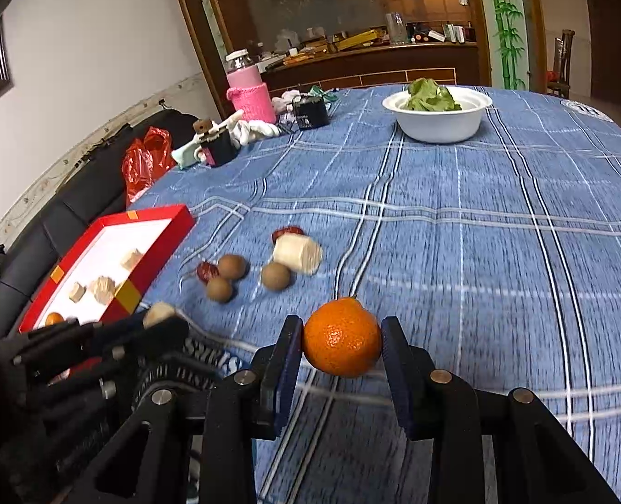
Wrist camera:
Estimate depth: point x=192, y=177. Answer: 45.7 cm
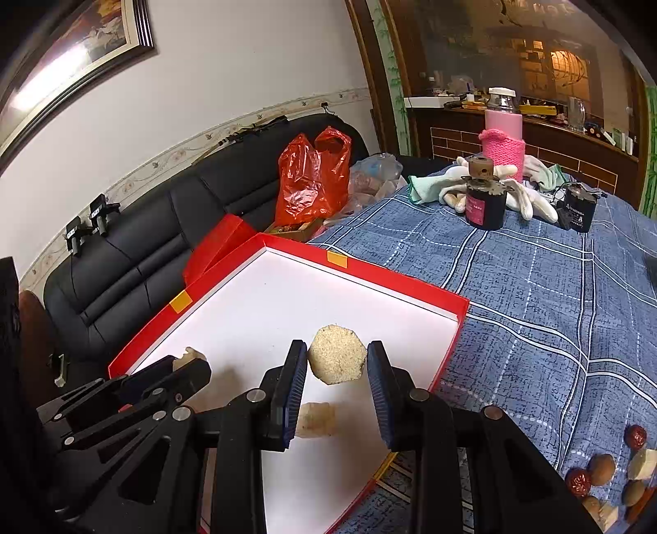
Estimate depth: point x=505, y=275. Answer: 21.2 cm
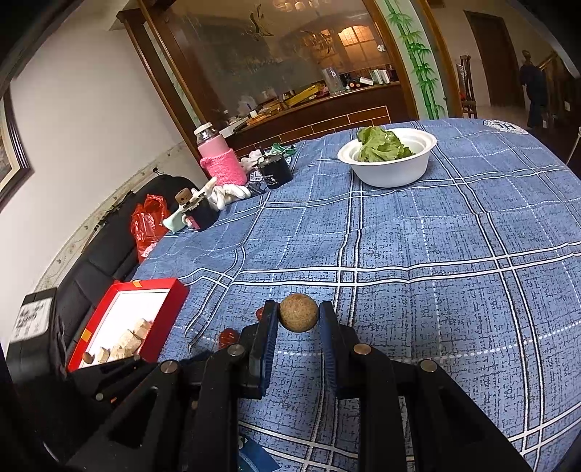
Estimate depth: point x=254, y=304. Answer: 22.1 cm
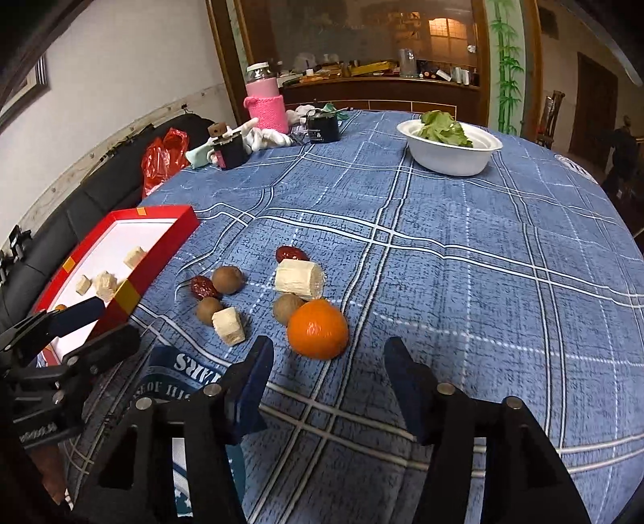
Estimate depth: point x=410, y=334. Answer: 14.7 cm
